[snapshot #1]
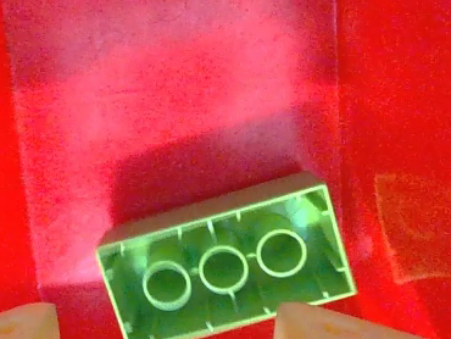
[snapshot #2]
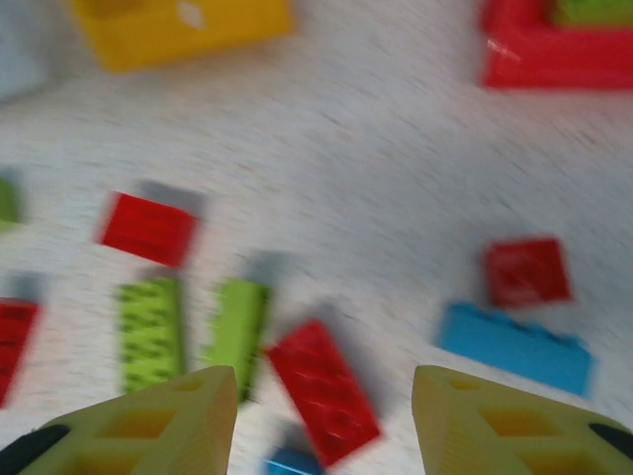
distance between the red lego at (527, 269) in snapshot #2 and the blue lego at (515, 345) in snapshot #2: 3.7 cm
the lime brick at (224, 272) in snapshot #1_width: 3.2 cm
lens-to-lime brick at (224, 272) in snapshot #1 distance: 13.1 cm
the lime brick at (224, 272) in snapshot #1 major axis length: 6.4 cm
